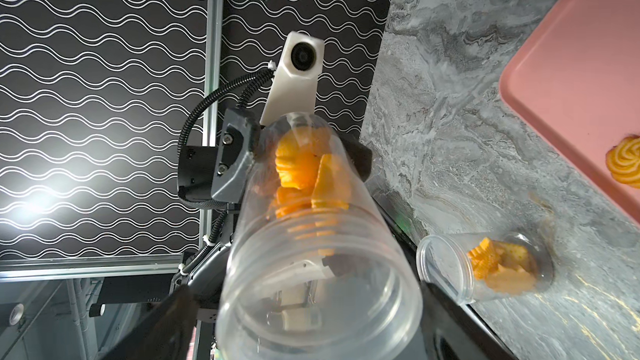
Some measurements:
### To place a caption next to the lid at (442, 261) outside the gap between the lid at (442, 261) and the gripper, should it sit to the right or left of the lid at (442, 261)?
Right

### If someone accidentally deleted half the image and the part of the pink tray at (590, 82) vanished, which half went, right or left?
Right

